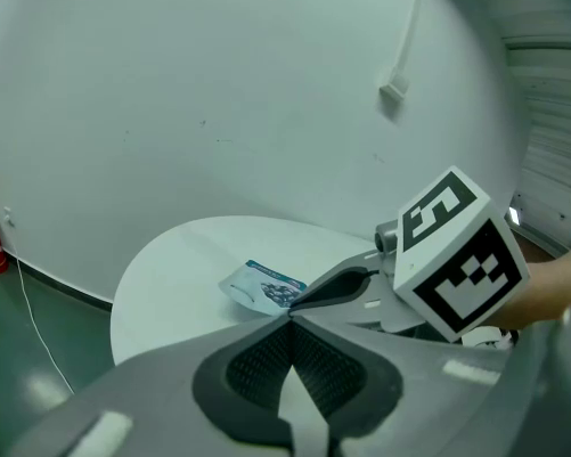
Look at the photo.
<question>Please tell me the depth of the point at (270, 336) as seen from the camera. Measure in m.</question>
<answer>0.083 m.</answer>
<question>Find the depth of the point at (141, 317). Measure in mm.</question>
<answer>141 mm.</answer>
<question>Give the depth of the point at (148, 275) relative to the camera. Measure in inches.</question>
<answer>7.5 in.</answer>
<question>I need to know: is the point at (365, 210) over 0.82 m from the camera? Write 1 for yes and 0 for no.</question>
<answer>0</answer>
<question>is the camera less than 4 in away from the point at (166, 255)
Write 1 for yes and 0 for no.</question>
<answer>0</answer>
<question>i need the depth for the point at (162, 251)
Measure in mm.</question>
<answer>241 mm.</answer>
